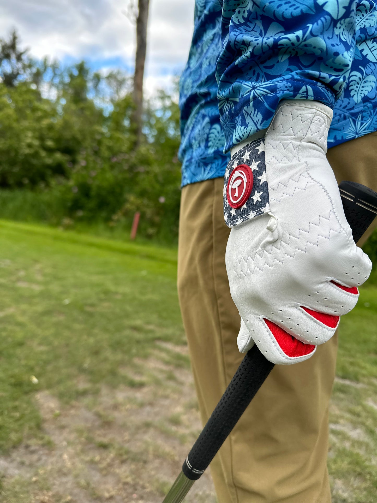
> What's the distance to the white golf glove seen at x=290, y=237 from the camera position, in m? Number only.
0.336
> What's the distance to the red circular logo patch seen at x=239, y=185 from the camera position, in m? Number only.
0.357
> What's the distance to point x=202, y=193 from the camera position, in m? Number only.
0.441
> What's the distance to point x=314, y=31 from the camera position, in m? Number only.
0.329
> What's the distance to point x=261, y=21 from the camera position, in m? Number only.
0.346
